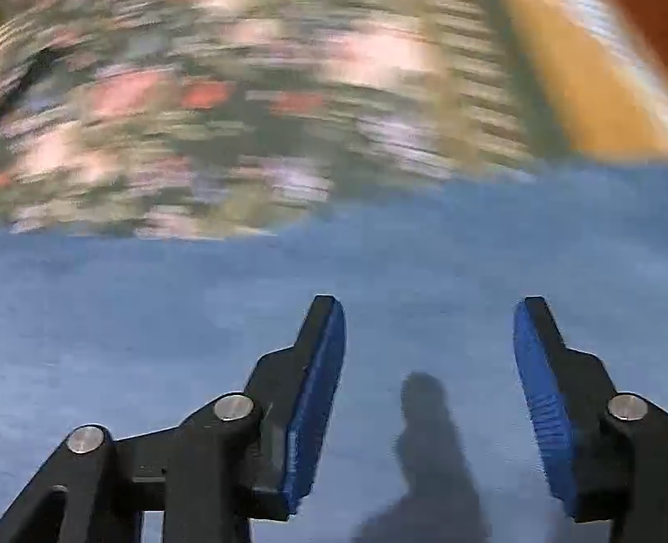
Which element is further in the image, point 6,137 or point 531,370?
point 6,137

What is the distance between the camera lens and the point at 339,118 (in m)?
0.29

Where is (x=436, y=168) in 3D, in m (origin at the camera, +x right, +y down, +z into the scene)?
(0.052, -0.053, 0.253)

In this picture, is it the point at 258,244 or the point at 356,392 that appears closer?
the point at 356,392

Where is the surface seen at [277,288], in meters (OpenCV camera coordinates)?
(-0.026, 0.008, 0.229)

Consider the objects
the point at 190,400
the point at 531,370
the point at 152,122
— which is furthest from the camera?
the point at 152,122

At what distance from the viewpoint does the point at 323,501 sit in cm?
18.8

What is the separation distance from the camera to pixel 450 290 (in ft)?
0.69

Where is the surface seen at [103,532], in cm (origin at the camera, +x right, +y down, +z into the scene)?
(-3.6, 4.0, 6.3)

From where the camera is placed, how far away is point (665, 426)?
0.06 m

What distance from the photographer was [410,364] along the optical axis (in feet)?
0.66

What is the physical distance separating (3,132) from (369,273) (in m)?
0.38

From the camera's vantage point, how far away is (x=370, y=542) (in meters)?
0.18

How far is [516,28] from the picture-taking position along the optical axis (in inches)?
11.08

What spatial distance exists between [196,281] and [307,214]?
0.07 m

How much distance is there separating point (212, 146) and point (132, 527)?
288 millimetres

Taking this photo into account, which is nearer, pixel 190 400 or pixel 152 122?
pixel 190 400

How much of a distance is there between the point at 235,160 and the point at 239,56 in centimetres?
11.3

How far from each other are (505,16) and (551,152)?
0.381 feet

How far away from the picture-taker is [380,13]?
12.29 inches

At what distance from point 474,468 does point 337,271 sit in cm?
10.4

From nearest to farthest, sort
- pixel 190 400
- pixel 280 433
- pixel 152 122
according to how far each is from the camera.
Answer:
pixel 280 433 → pixel 190 400 → pixel 152 122

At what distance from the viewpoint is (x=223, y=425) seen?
0.258 ft
